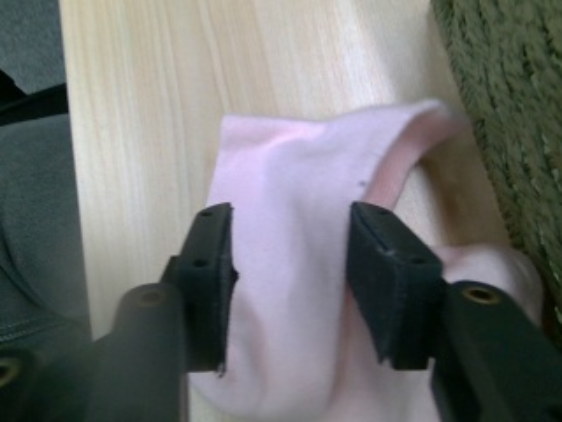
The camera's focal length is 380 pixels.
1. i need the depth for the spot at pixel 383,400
11.0 centimetres
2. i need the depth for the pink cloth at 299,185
12.9 centimetres
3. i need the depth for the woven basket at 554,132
11.3 centimetres
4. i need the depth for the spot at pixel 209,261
7.7 centimetres
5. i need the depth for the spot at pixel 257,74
18.1 centimetres
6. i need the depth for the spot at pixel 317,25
18.1 centimetres
